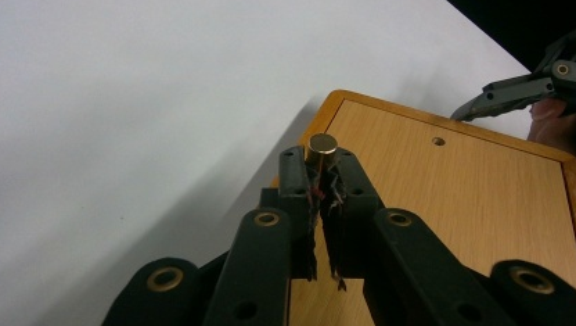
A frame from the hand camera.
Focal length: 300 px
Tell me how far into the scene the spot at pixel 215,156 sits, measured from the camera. 13.7 cm
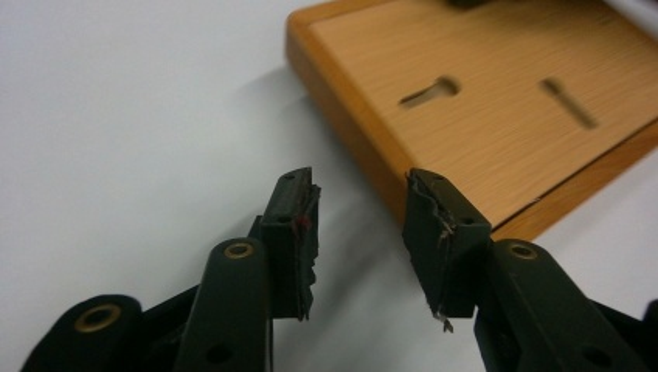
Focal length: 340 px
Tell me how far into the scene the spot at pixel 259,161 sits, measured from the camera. 15.0 cm
